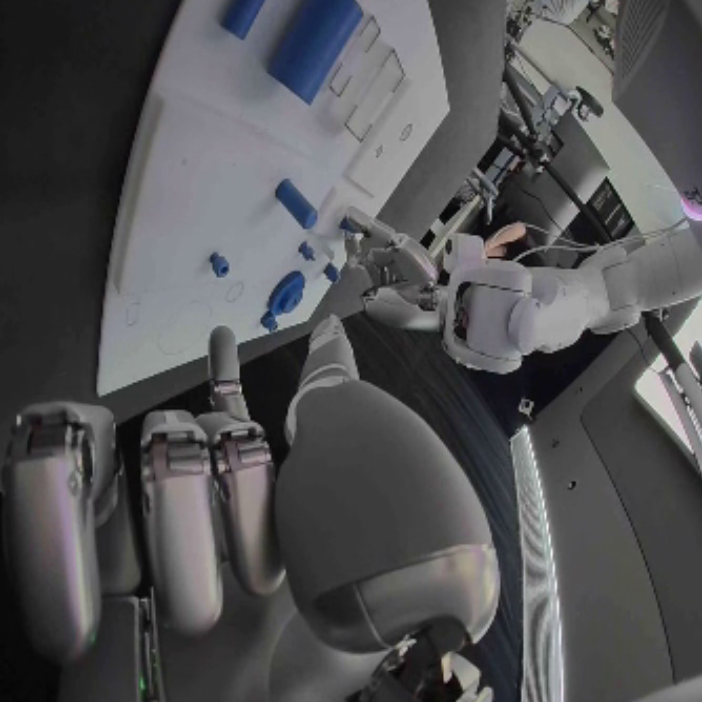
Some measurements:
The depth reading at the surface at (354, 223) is 33.8 cm.
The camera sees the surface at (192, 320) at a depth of 23.9 cm.
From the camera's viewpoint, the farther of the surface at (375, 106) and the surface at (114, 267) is the surface at (375, 106).
